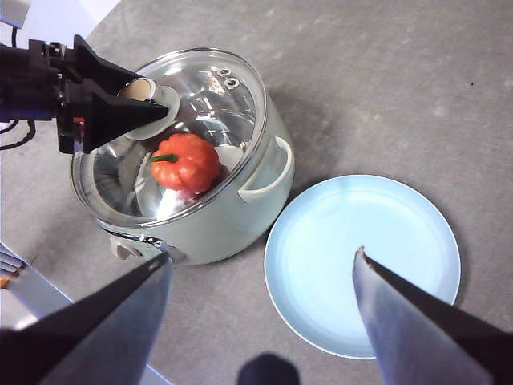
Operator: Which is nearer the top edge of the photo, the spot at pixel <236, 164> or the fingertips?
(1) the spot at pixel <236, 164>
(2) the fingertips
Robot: 1
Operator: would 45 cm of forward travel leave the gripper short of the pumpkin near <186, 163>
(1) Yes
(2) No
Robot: 2
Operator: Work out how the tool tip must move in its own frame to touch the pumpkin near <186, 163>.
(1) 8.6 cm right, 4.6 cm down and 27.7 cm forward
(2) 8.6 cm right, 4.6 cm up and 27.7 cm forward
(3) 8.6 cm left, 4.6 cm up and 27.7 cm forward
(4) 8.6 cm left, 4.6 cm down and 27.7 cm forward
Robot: 4
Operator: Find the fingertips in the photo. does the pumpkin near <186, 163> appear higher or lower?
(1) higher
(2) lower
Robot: 1
